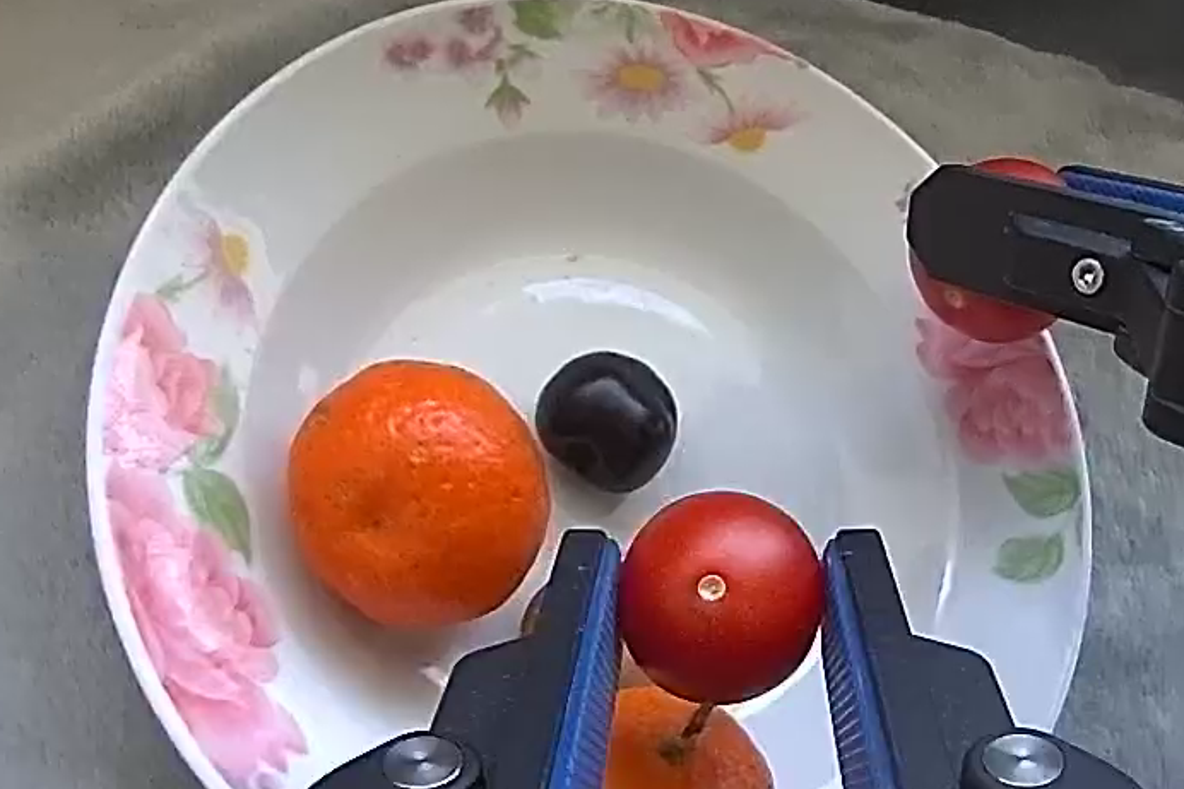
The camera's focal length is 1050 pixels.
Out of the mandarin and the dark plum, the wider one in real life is the mandarin.
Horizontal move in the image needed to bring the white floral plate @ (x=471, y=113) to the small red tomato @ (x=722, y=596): right.
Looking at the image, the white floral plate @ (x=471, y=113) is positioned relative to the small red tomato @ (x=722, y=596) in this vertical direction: up.
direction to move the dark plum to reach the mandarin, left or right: left
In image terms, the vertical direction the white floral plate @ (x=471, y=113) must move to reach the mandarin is down.
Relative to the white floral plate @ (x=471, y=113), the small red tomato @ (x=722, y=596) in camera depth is closer.
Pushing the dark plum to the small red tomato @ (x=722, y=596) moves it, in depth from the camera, closer
